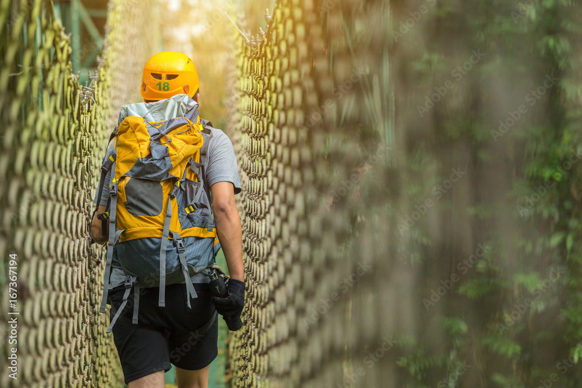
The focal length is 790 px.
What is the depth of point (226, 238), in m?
2.726
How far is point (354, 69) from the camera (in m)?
1.950
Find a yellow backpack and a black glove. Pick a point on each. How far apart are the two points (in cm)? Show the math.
Yellow backpack: pixel (156, 207), depth: about 259.0 cm
Black glove: pixel (231, 304), depth: about 266.8 cm
Difference across the image: about 40.9 cm
Depth difference = 266.8 - 259.0 = 7.8 cm
Total distance = sqrt(difference across the image^2 + depth difference^2) = sqrt(40.9^2 + 7.8^2) = 41.6 cm
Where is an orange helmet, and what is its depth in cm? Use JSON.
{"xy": [169, 76], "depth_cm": 285.0}
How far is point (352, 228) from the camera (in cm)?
198.1
